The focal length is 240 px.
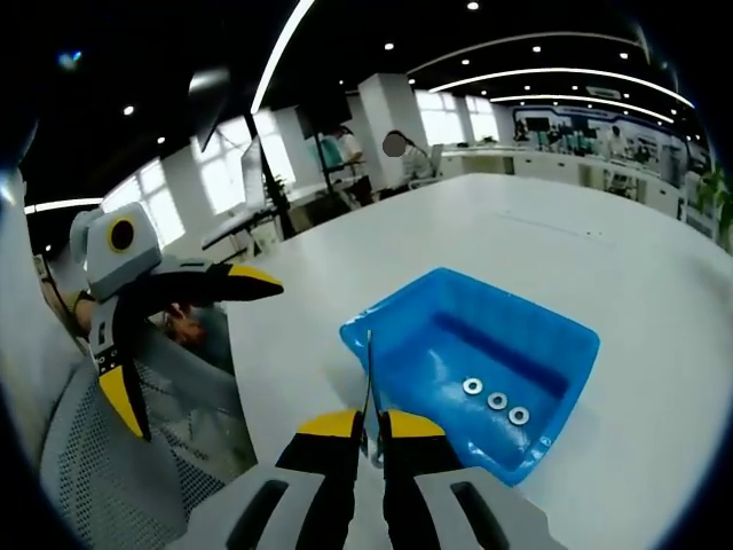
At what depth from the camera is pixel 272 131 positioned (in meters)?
3.159

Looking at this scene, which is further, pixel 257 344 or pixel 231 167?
pixel 231 167

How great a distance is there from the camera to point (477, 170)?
8.645 feet

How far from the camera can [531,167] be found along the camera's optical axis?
1.832 meters

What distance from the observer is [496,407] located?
14.5 centimetres

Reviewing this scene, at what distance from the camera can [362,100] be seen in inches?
128.52

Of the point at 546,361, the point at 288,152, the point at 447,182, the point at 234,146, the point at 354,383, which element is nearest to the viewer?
the point at 546,361

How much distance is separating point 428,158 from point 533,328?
7.561 ft

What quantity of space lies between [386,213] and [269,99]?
413.8 centimetres

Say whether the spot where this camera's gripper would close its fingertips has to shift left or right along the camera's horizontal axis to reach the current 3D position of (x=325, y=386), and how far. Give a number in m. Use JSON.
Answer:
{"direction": "left", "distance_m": 0.045}

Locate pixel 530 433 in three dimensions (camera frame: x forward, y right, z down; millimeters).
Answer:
(119, 112, 96)

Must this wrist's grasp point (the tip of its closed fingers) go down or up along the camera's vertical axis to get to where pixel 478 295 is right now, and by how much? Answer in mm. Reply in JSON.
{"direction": "up", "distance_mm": 61}

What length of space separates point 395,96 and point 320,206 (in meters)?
2.547

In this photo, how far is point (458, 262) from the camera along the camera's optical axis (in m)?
0.338

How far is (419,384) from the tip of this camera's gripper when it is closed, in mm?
73

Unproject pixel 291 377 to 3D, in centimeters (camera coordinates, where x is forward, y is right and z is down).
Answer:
(22.9, -8.0, 8.6)

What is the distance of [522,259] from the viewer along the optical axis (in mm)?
301

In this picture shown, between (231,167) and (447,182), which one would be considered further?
(231,167)

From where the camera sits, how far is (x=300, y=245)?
1.995 ft

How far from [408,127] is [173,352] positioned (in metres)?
4.313

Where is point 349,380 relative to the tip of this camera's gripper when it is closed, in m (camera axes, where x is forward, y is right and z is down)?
(0.085, -0.022, 0.018)

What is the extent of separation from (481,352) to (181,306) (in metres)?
0.280

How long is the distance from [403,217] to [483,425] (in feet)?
1.776

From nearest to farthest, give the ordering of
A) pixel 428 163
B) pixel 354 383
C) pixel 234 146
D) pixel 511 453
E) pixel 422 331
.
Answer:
1. pixel 511 453
2. pixel 354 383
3. pixel 422 331
4. pixel 428 163
5. pixel 234 146

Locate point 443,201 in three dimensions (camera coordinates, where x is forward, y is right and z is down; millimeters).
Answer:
(658, 221, -277)

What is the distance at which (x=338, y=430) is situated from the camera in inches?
3.14
